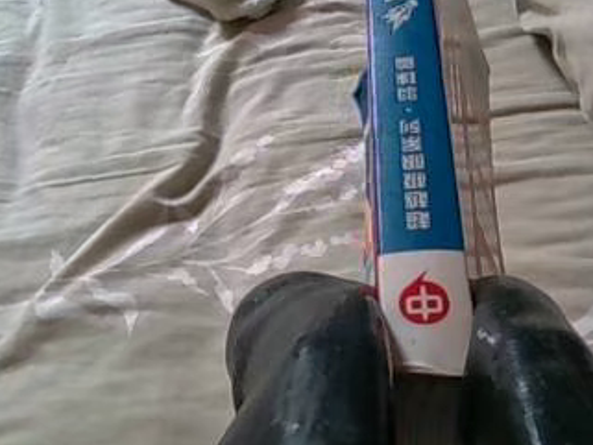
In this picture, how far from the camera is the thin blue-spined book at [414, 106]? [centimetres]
11.0 cm.
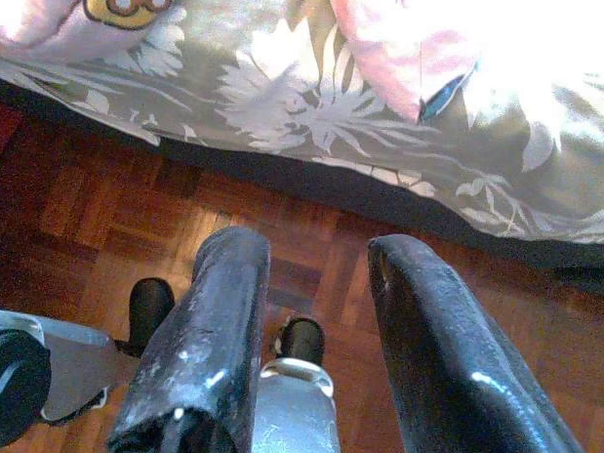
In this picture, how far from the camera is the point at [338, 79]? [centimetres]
29.5 cm.
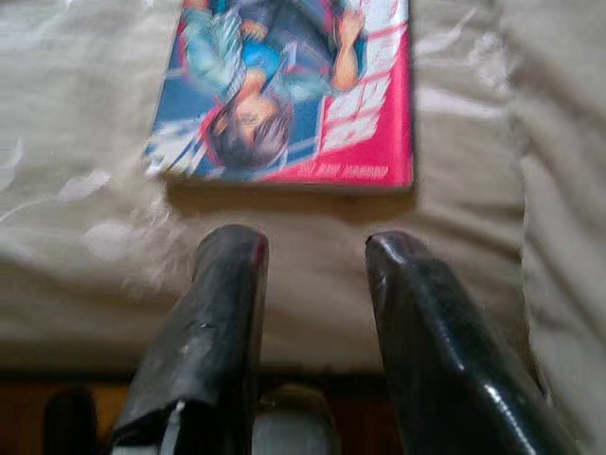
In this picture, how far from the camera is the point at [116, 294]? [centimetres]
22.7 cm.
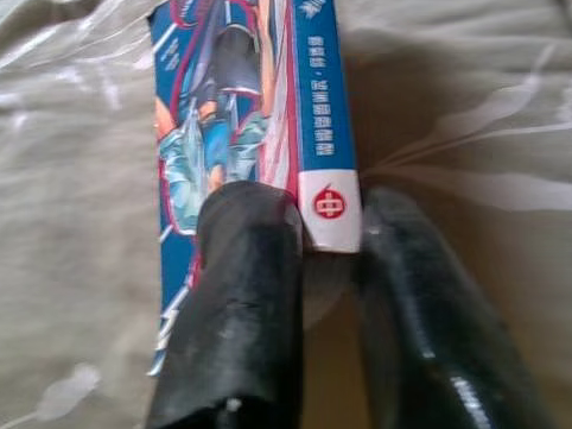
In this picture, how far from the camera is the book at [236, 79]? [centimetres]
17.3 cm.
